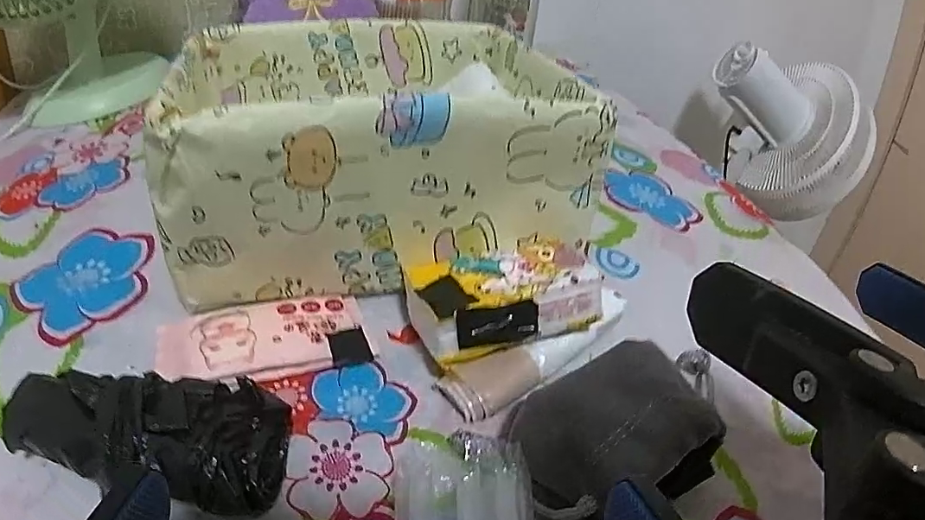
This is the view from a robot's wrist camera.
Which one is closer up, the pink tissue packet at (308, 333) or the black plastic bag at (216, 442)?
the black plastic bag
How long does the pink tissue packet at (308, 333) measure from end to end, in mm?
90 millimeters
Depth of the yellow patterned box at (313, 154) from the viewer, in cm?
18.4 centimeters
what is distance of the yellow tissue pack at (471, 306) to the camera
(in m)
0.197 meters
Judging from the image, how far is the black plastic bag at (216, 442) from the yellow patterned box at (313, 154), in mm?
105 millimeters
